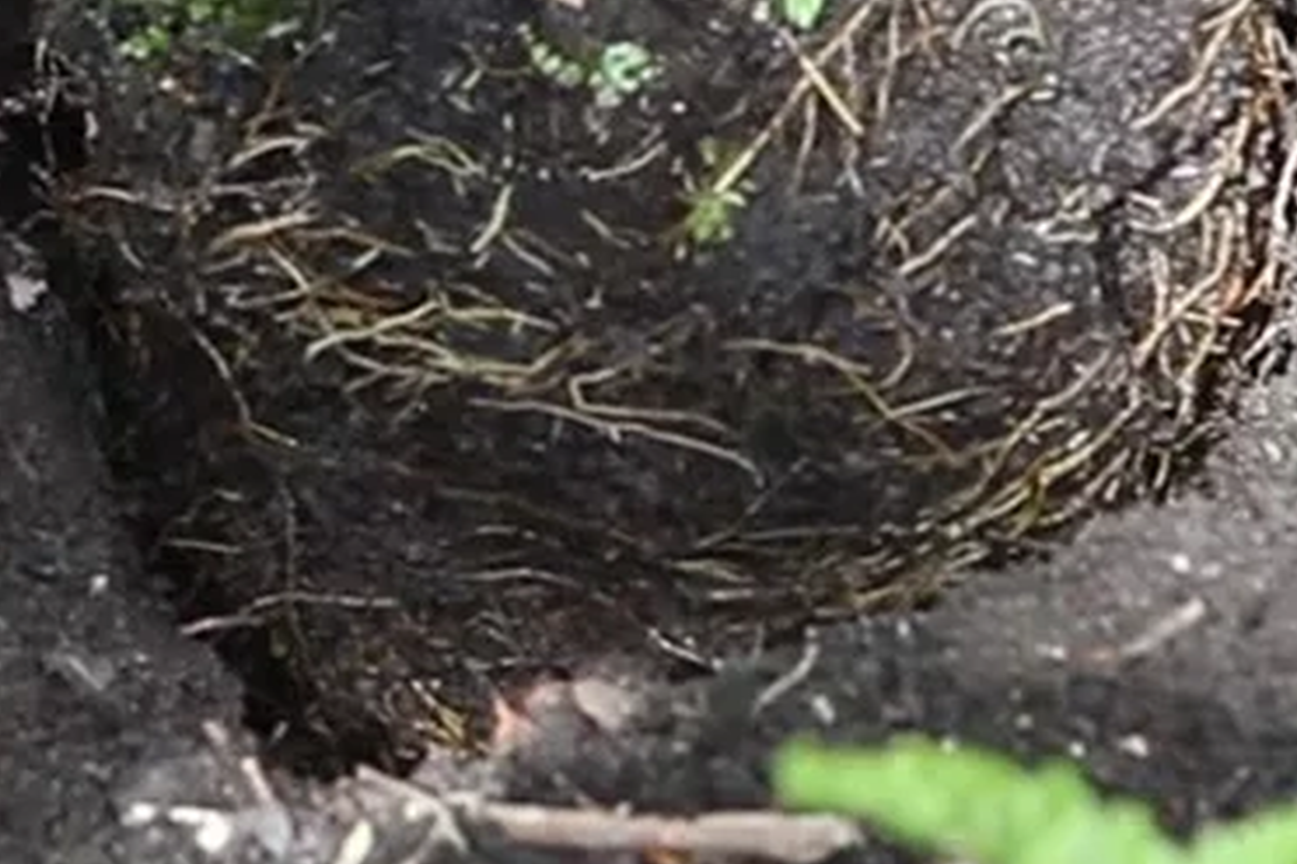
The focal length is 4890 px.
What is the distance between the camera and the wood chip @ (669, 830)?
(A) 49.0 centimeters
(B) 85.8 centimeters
(B) 85.8 centimeters
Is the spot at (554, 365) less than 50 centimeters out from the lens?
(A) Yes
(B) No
(B) No
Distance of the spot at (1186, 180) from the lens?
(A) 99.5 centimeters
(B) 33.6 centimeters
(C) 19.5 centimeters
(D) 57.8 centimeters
(A) 99.5 centimeters
